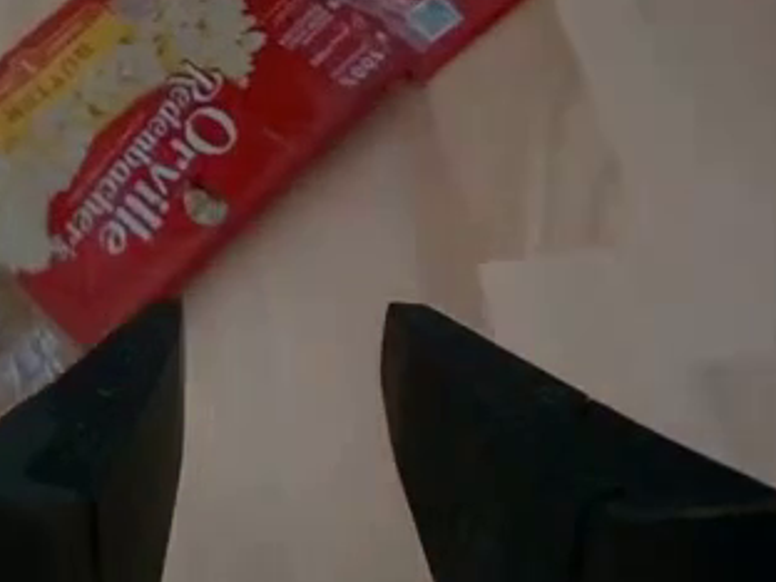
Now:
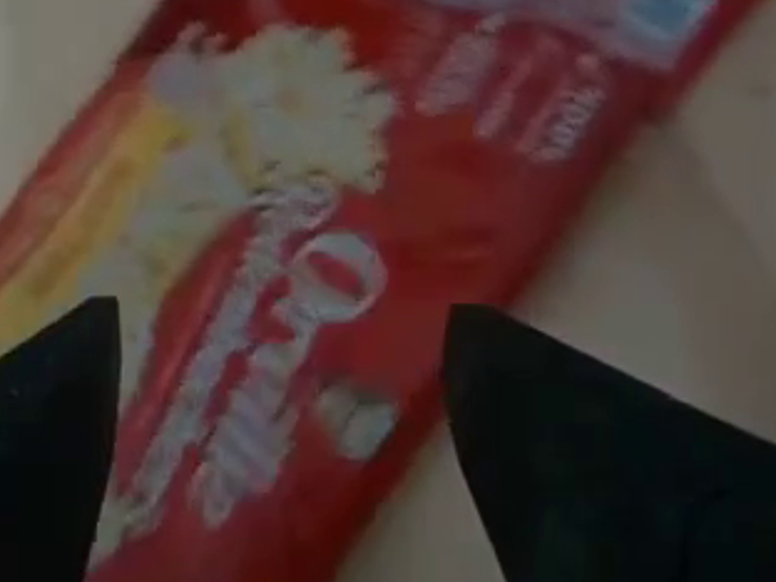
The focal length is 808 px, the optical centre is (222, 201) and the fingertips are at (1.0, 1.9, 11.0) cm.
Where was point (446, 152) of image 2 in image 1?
[290, 71]
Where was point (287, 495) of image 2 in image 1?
[161, 241]
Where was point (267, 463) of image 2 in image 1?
[151, 223]
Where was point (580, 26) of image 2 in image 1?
[382, 16]
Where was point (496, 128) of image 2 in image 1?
[322, 61]
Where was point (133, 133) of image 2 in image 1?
[95, 30]
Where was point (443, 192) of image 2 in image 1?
[285, 92]
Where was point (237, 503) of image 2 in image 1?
[129, 243]
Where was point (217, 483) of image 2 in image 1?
[118, 232]
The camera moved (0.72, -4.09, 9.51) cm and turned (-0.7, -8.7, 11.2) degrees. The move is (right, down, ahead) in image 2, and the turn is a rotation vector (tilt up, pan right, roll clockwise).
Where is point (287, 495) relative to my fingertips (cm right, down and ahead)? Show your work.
Match in image 1: (161, 241)
Lens distortion: small
Corrected for the turn = (161, 241) rotated by (0.7, 8.7, -11.2) degrees = (291, 230)
Parallax in y = 230 - 495 = -265 px
Pixels from centre = 230 - 201 = 29 px
Depth = (focal length × move down - pixels from centre × move ahead) / parallax = (808 × (-4.09) - 29 × 9.51) / (-265) = (-3304.72 - 275.79) / (-265) = -3580.51 / (-265) = 13.5 cm
Right of the camera = (x - centre x) × depth / focal length = (287 - 222) × 13.5 / 808 = 1.1 cm
Down from the camera = (y - centre y) × depth / focal length = (495 - 201) × 13.5 / 808 = 4.9 cm
From the fingertips = (right, down, depth) - fingertips = (1.1, 4.9, 13.5) - (1.0, 1.9, 11.0) = (0.1, 3.0, 2.5) cm
Between the fingers? no
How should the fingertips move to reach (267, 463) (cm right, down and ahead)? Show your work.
Match in image 1: (151, 223)
Lens distortion: small
Corrected for the turn = (151, 223) rotated by (0.7, 8.7, -11.2) degrees = (278, 215)
Parallax in y = 215 - 463 = -248 px
Pixels from centre = 215 - 201 = 14 px
Depth = (focal length × move down - pixels from centre × move ahead) / parallax = (808 × (-4.09) - 14 × 9.51) / (-248) = (-3304.72 - 133.14) / (-248) = -3437.86 / (-248) = 13.9 cm
Right of the camera = (x - centre x) × depth / focal length = (267 - 222) × 13.9 / 808 = 0.8 cm
Down from the camera = (y - centre y) × depth / focal length = (463 - 201) × 13.9 / 808 = 4.5 cm
From the fingertips = (right, down, depth) - fingertips = (0.8, 4.5, 13.9) - (1.0, 1.9, 11.0) = (-0.2, 2.6, 2.9) cm
Between the fingers? no
